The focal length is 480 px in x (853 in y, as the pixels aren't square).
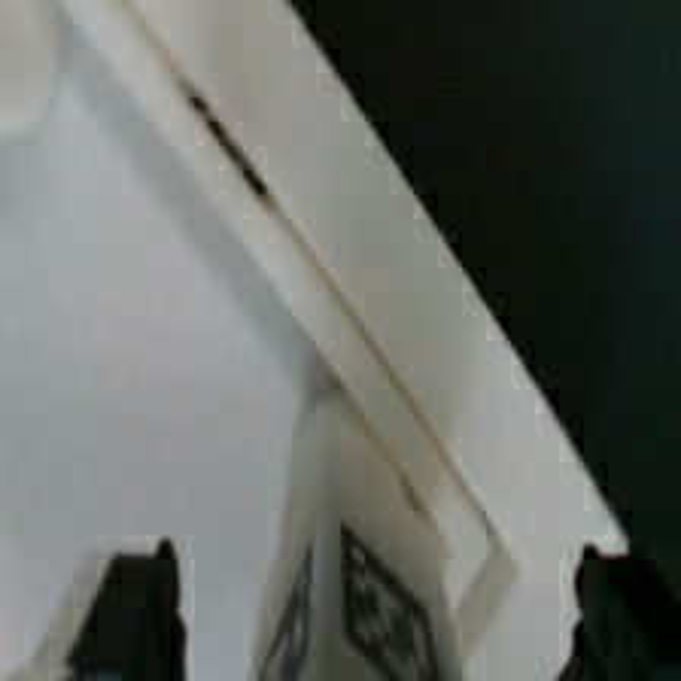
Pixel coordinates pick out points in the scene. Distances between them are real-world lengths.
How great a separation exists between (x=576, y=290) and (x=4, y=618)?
182mm

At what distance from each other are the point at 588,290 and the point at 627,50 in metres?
0.038

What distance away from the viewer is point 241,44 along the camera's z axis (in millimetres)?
102

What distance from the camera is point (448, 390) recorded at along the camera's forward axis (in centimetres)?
11.4

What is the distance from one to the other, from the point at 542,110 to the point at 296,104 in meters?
0.071

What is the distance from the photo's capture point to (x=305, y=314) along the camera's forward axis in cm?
11.1

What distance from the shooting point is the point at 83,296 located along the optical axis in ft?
0.444

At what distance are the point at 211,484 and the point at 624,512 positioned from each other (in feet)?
0.415

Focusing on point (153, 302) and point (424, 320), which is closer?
point (424, 320)

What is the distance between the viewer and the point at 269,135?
0.343 feet

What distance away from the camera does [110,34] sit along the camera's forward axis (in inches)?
4.02

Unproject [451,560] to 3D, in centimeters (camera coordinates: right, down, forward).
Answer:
(2.7, 3.2, 12.1)

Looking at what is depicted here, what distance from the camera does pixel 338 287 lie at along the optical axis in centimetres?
10.9

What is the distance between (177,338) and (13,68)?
5.5 cm

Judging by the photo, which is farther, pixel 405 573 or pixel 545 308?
pixel 545 308

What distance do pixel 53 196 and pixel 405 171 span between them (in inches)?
3.79

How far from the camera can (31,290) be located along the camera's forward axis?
5.30 inches

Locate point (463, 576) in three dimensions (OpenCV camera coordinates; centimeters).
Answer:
(3.0, 3.4, 12.1)

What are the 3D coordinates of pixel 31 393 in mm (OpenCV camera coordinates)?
(-90, 10, 139)

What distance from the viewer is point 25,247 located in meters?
0.133

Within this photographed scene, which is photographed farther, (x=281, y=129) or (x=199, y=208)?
(x=199, y=208)
